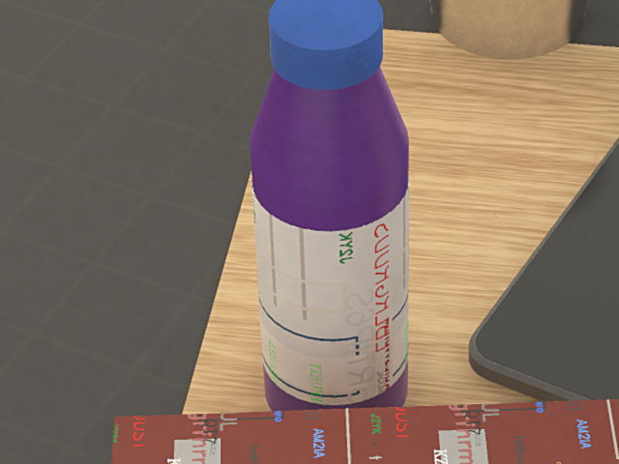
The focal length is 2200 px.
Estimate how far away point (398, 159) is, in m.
0.60
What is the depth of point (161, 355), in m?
0.68
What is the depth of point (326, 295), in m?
0.61
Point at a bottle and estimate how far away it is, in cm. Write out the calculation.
Position in the image: (331, 213)
Edges: (253, 205), (408, 205)
Size in pixels = 408 - 253 = 155 px
Physical size: about 4.3 cm
Depth = focal length * physical size / size in pixels = 2200 * 4.3 / 155 = 61.0 cm
